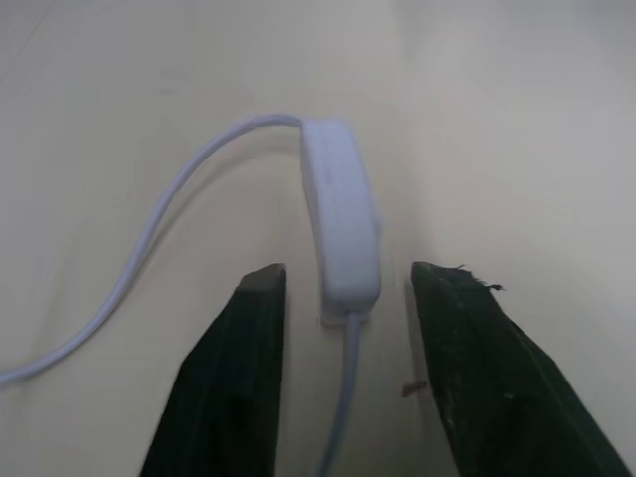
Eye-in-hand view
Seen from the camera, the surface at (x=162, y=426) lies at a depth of 0.06 m.
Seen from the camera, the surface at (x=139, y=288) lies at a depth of 0.13 m.
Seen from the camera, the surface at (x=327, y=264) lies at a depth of 0.09 m.
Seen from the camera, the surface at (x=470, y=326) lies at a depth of 0.07 m.
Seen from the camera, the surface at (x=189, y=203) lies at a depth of 0.15 m.
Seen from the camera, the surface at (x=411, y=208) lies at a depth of 0.13 m.
